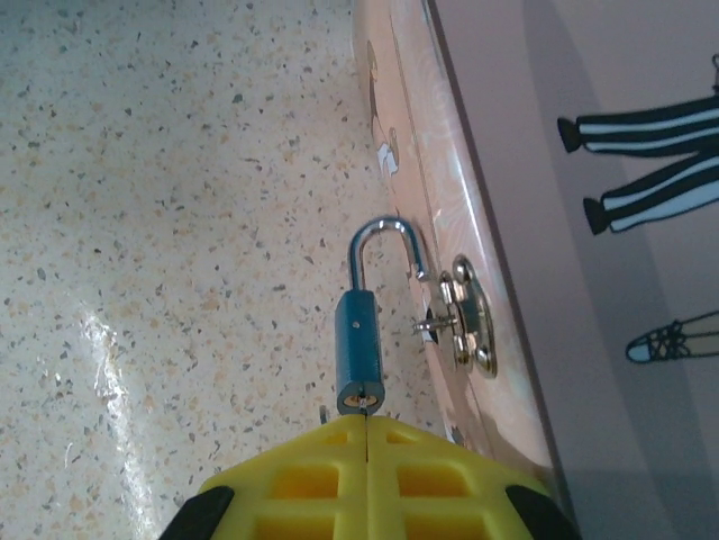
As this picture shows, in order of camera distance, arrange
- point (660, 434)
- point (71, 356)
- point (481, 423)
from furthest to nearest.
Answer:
point (71, 356)
point (481, 423)
point (660, 434)

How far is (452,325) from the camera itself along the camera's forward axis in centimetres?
9.2

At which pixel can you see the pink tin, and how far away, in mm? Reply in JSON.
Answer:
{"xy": [584, 135], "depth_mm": 76}

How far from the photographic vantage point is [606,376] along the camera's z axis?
71 mm

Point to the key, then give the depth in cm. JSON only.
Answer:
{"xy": [362, 405], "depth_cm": 9.8}

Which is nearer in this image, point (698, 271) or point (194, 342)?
point (698, 271)

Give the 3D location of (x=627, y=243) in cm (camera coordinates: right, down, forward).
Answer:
(4.5, -0.5, 7.4)

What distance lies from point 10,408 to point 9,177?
80 millimetres

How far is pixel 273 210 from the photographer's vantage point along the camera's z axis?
15.8 cm

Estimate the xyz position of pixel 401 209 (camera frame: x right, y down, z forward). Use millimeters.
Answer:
(13, -20, 138)

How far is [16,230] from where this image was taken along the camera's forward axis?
0.152 meters

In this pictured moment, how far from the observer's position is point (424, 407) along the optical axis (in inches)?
5.95

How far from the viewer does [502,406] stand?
3.14 inches

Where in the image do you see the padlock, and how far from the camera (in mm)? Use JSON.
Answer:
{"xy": [360, 347], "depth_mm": 100}

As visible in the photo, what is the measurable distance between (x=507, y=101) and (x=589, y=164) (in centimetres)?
1.8

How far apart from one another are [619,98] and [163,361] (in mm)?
147

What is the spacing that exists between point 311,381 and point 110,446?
0.069 m

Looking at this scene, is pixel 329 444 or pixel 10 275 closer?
pixel 329 444

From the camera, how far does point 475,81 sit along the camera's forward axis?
0.251 feet

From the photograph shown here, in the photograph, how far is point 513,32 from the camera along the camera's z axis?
79mm
